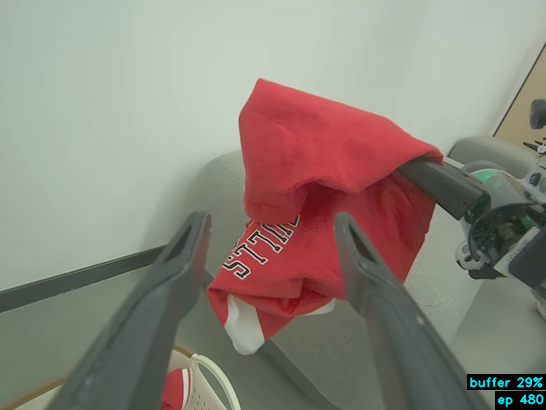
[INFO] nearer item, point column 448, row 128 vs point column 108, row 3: Point column 108, row 3.
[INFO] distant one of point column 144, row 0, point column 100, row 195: Point column 100, row 195.
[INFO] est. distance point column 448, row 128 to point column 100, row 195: 72.5 inches.
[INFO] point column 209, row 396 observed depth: 16.9 inches.
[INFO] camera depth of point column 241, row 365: 24.3 inches.
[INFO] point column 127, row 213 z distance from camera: 25.6 inches.
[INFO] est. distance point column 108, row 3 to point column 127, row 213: 15.1 inches.
